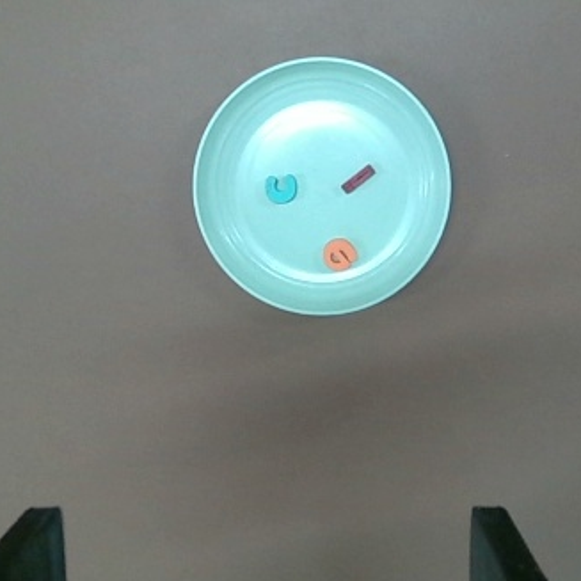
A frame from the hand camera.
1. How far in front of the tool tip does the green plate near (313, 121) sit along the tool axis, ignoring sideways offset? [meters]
Approx. 0.387 m.
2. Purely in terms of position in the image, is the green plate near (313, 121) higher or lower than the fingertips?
Higher.
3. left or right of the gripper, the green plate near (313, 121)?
right
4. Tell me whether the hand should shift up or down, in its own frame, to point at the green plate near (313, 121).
Up.
